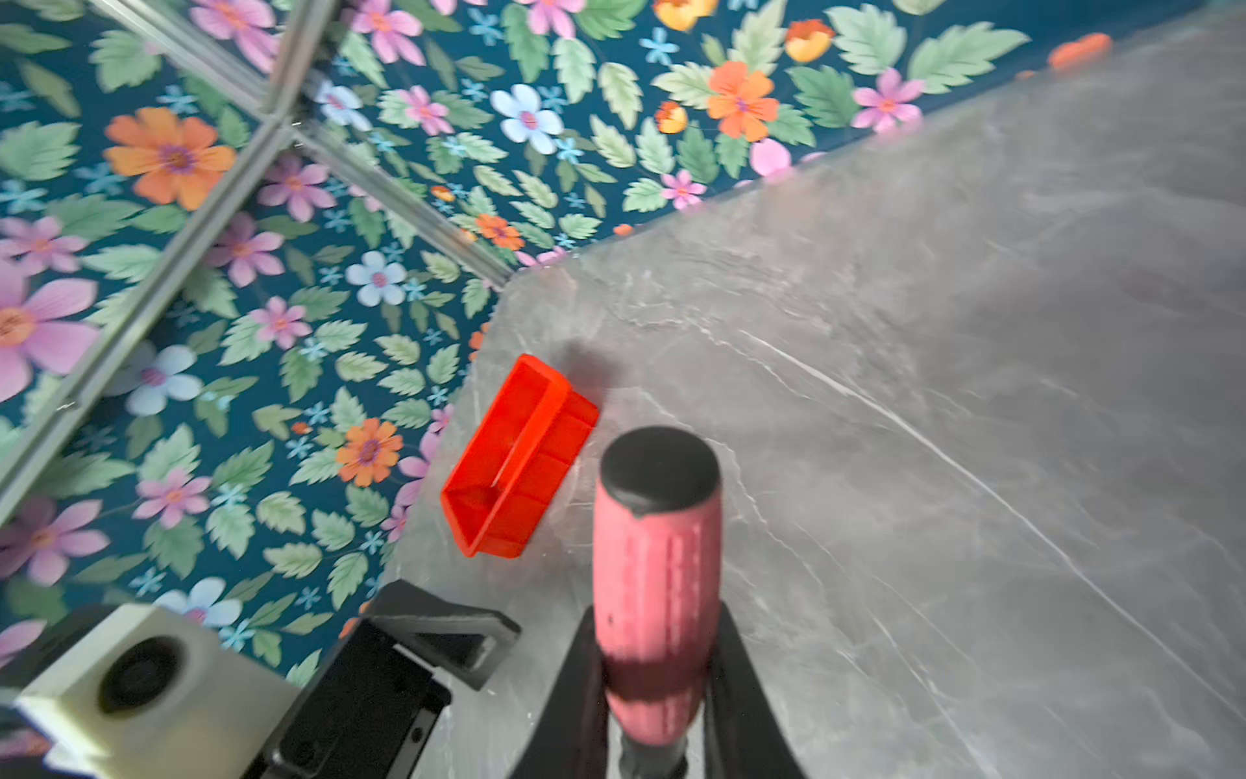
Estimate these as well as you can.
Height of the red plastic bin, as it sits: 5.4 cm
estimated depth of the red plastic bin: 57.3 cm
